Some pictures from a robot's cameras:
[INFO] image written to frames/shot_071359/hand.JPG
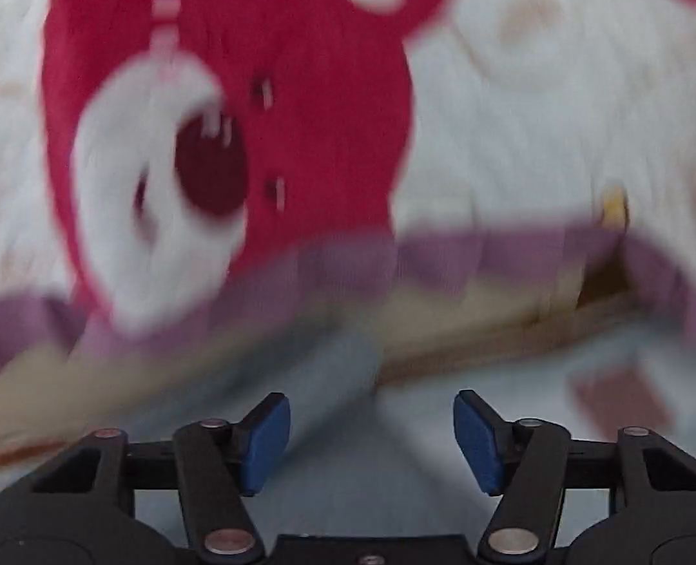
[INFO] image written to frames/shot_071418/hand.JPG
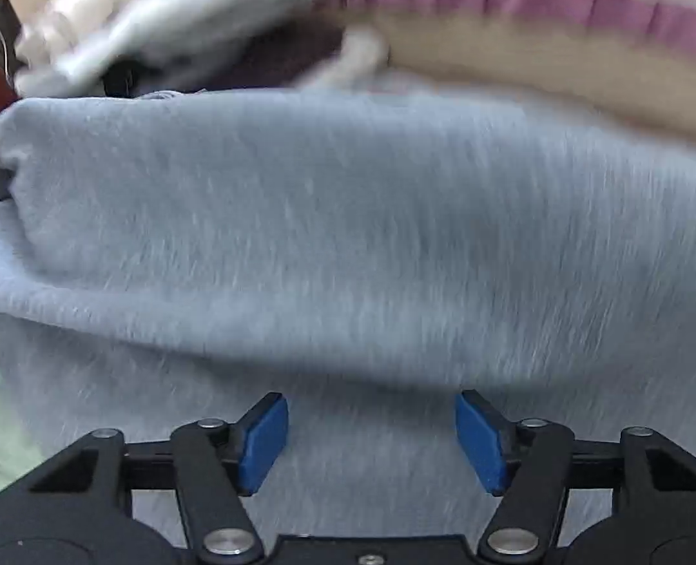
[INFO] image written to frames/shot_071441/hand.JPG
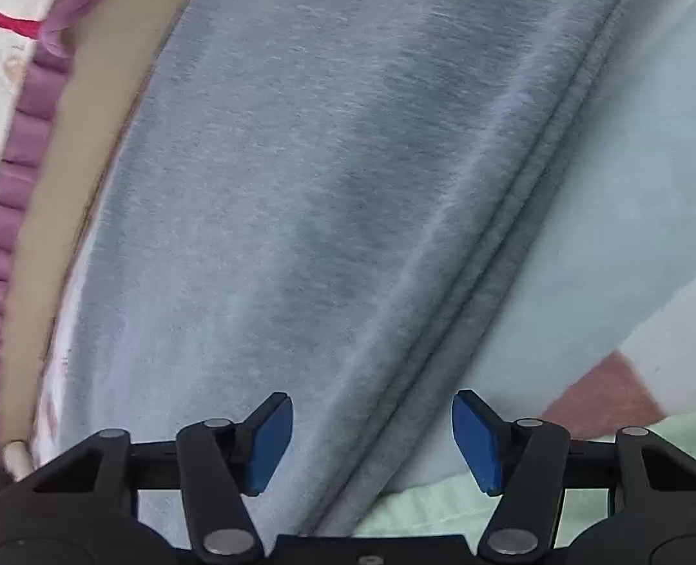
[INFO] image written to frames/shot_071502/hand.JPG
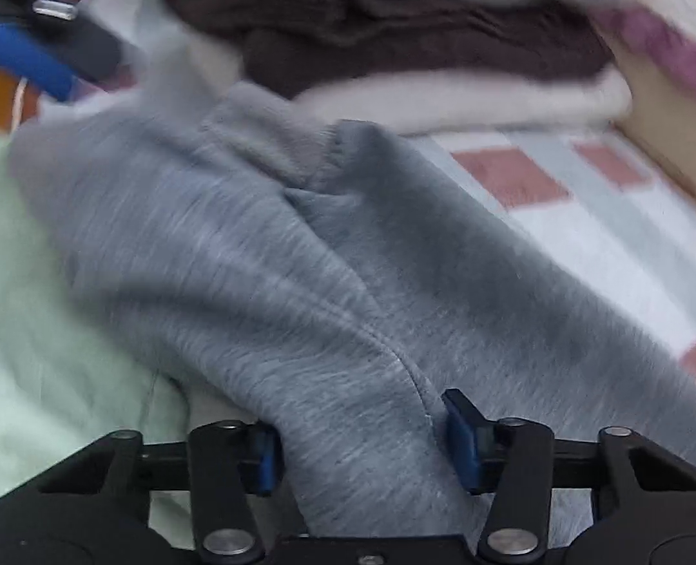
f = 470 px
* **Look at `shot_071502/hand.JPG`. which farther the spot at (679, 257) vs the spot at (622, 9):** spot at (622, 9)
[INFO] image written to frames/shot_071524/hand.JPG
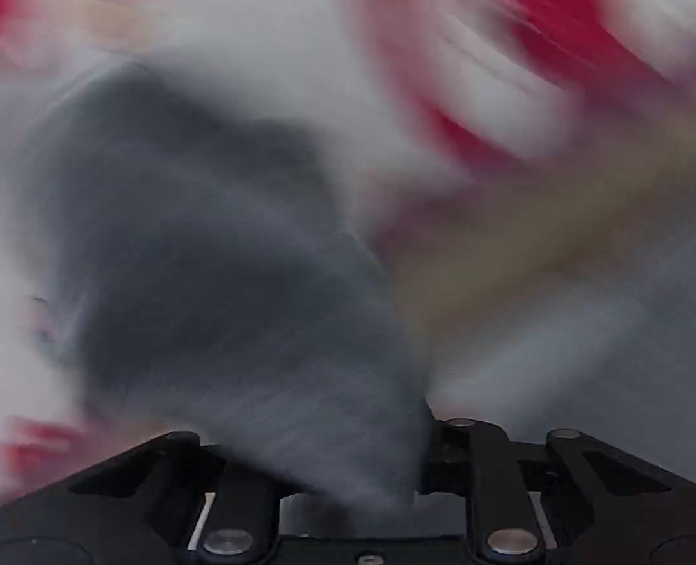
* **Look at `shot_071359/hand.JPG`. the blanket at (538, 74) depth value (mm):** 232
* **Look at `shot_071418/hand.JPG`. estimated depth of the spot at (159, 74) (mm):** 400
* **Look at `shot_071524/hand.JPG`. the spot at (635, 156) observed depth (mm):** 291
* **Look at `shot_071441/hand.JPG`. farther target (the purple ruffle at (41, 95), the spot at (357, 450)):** purple ruffle at (41, 95)
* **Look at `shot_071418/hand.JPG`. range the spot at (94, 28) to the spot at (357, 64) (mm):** 315
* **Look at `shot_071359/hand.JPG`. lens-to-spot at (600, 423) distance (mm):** 270
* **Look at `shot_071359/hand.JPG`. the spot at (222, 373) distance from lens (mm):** 282
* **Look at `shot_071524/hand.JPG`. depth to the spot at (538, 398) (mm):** 259
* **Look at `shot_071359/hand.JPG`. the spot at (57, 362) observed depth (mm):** 257
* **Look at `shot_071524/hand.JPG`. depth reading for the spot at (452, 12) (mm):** 252
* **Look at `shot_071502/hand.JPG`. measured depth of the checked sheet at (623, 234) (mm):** 296
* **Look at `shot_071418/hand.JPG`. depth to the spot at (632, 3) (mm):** 304
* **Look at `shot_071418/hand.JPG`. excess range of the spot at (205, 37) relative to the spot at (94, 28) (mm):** 79
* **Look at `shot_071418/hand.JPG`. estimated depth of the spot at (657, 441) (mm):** 76
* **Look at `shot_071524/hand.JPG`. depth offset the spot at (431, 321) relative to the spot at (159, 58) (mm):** 76
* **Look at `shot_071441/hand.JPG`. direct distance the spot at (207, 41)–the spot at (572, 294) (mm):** 291
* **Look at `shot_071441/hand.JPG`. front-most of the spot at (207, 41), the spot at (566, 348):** spot at (566, 348)
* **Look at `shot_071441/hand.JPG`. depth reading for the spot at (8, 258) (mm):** 479
